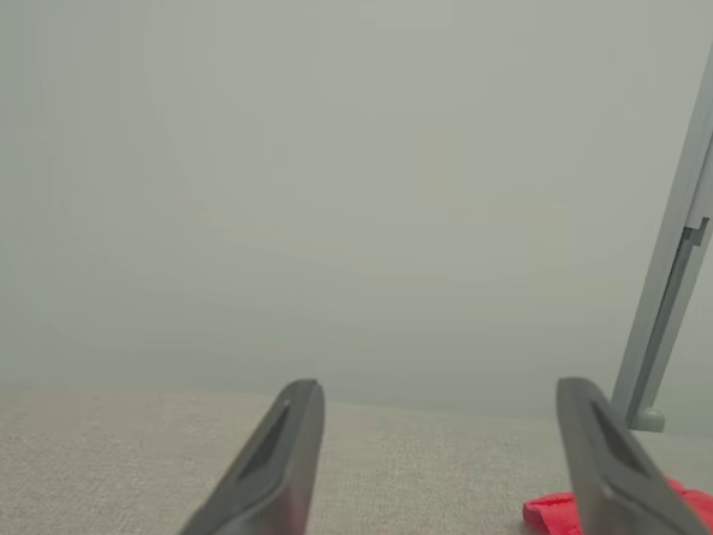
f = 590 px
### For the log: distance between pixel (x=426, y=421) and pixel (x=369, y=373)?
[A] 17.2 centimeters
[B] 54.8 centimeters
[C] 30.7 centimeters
C

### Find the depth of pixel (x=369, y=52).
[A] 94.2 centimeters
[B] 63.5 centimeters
B

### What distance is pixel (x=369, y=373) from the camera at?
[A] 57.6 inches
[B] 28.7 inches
B

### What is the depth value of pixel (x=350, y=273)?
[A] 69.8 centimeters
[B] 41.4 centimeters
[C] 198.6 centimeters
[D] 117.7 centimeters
A

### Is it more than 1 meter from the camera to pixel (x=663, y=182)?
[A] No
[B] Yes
A

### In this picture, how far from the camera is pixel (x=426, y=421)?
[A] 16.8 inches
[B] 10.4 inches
A

